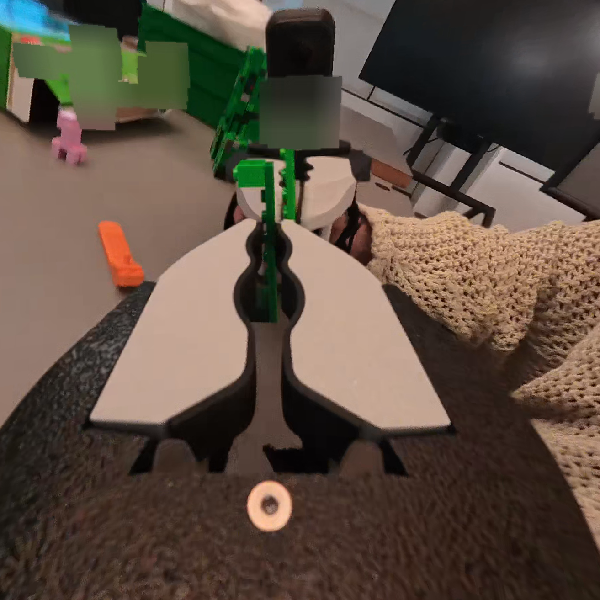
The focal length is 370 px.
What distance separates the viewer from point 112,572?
1.84 inches

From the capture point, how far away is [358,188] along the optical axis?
2.192ft

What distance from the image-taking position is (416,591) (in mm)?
49

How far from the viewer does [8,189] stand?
0.235 meters

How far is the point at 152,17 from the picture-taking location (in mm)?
535

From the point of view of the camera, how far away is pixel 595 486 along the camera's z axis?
0.267m

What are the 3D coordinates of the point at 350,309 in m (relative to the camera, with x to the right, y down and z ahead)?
(0.011, 0.001, 0.090)

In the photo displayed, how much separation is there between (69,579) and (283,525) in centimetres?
2.6

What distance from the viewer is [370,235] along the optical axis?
0.346 meters

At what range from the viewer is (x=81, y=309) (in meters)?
0.193

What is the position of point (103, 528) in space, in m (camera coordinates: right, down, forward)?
(-0.026, 0.028, 0.050)

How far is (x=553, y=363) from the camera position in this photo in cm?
40.1

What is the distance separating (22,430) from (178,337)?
3.1 cm

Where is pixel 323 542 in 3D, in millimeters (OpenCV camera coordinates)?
(2, 29, 52)
